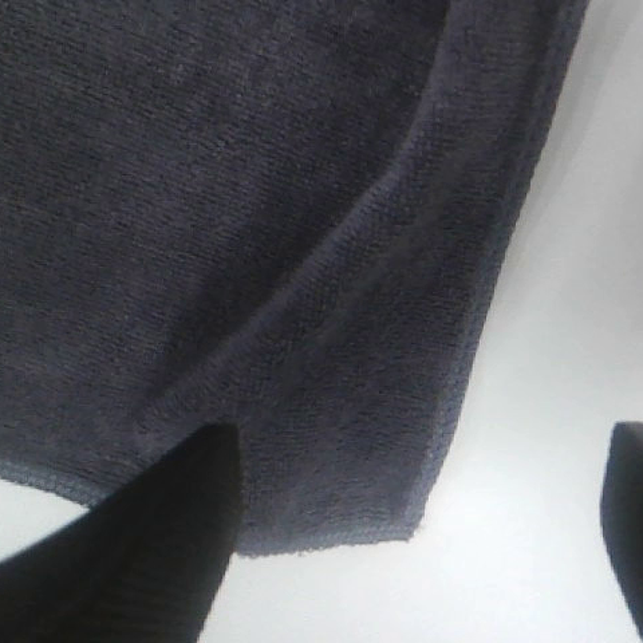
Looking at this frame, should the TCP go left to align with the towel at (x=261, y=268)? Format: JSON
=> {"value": true}
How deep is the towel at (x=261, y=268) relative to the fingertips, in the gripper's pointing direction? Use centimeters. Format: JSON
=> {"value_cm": 5.6}
